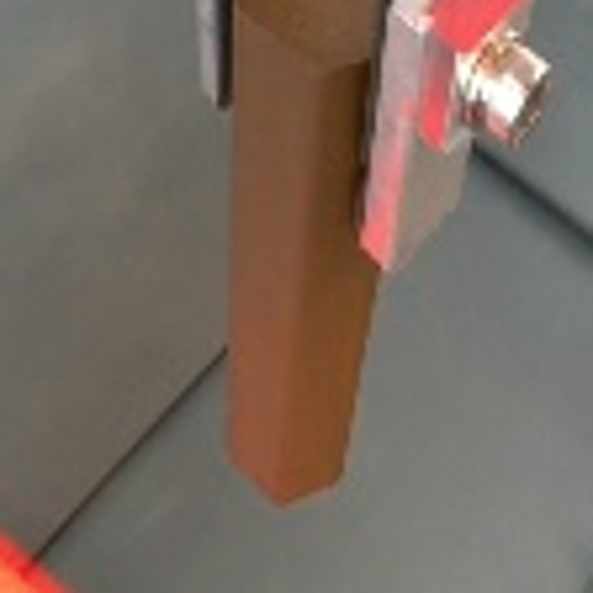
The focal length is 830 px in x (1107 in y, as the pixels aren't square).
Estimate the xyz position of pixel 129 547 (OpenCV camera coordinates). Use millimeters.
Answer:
(-84, 95, 414)

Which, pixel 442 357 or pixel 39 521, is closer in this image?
pixel 39 521

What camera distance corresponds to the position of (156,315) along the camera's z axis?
17.30 inches

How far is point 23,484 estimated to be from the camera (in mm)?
399

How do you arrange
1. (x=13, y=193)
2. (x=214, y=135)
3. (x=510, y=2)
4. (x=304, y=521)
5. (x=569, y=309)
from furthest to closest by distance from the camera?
(x=569, y=309)
(x=214, y=135)
(x=304, y=521)
(x=13, y=193)
(x=510, y=2)

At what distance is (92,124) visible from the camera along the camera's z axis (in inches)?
16.48

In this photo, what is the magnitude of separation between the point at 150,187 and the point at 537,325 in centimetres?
22.9

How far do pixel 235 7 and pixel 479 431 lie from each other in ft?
1.148

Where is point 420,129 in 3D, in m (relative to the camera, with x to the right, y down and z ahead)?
(0.017, -0.017, 0.116)

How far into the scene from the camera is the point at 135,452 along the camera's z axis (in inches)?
17.27

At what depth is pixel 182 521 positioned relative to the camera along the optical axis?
42.2 cm

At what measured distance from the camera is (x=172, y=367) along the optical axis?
0.445 metres

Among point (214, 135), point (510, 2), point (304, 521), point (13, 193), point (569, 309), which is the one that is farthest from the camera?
point (569, 309)

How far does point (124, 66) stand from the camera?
1.406ft

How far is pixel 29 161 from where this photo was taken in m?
0.401

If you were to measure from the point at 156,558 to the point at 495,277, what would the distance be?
0.235 meters

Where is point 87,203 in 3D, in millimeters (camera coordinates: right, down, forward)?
(-106, -35, 417)

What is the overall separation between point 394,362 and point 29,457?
20.1cm

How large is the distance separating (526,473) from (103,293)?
0.761 feet

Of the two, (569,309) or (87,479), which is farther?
(569,309)

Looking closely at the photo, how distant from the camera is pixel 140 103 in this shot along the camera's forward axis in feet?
1.424

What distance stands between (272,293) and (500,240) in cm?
38.3

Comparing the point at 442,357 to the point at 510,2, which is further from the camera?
the point at 442,357
